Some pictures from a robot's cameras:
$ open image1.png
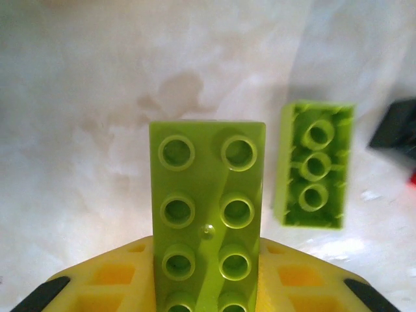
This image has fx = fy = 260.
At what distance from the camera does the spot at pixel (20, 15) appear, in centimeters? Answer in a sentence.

The image puts the spot at pixel (20, 15) at a depth of 14.7 cm.

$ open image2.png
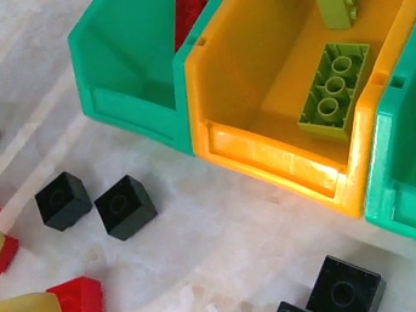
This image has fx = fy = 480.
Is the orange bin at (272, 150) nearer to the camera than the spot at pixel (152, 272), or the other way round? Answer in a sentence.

Between the spot at pixel (152, 272) and the orange bin at (272, 150), the one closer to the camera is the orange bin at (272, 150).

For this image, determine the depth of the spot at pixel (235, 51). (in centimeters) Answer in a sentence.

The camera sees the spot at pixel (235, 51) at a depth of 30.7 cm.

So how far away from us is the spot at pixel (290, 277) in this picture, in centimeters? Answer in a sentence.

The spot at pixel (290, 277) sits 28.7 cm from the camera.

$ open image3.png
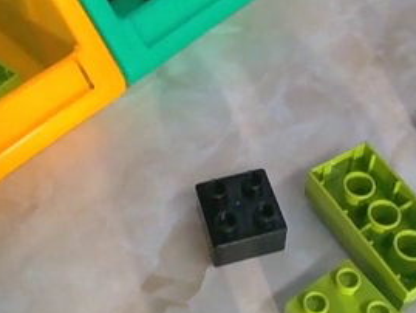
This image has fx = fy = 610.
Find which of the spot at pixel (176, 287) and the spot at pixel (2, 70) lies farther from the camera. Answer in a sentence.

Comparing how far the spot at pixel (176, 287) and the spot at pixel (2, 70) are from the camera, the farther is the spot at pixel (2, 70).

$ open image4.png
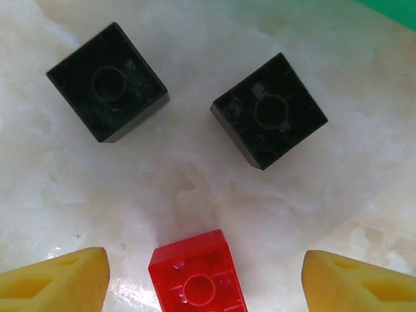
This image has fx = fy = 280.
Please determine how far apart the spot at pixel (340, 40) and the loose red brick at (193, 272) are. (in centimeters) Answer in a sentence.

The distance separating the spot at pixel (340, 40) and the loose red brick at (193, 272) is roughly 12.2 cm.

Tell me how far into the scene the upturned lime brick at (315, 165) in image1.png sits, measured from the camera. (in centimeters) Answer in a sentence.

Measured from the camera, the upturned lime brick at (315, 165) in image1.png is 13.3 cm away.

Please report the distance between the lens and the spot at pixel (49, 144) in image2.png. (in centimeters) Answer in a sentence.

The spot at pixel (49, 144) in image2.png appears at a camera distance of 44.5 cm.

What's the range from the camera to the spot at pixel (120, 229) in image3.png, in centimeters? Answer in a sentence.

The spot at pixel (120, 229) in image3.png has a depth from the camera of 27.7 cm.

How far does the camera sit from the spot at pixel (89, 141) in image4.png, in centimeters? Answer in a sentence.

The image puts the spot at pixel (89, 141) in image4.png at a depth of 12.2 cm.

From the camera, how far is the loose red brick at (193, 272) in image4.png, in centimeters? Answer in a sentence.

The distance between the lens and the loose red brick at (193, 272) in image4.png is 10.5 cm.

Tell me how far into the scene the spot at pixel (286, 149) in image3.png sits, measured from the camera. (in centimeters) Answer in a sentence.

The spot at pixel (286, 149) in image3.png is at a depth of 29.9 cm.

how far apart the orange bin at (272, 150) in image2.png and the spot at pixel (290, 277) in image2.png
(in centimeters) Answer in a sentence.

distance from the orange bin at (272, 150) in image2.png to the spot at pixel (290, 277) in image2.png is roughly 7.9 cm

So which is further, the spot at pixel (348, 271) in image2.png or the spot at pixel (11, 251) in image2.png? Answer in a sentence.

Depth comparison of the spot at pixel (348, 271) in image2.png and the spot at pixel (11, 251) in image2.png: the farther is the spot at pixel (11, 251) in image2.png.

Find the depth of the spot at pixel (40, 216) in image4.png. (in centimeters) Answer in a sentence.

Seen from the camera, the spot at pixel (40, 216) in image4.png lies at a depth of 12.2 cm.

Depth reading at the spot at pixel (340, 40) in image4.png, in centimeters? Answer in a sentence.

In camera coordinates, the spot at pixel (340, 40) in image4.png has a depth of 13.0 cm.

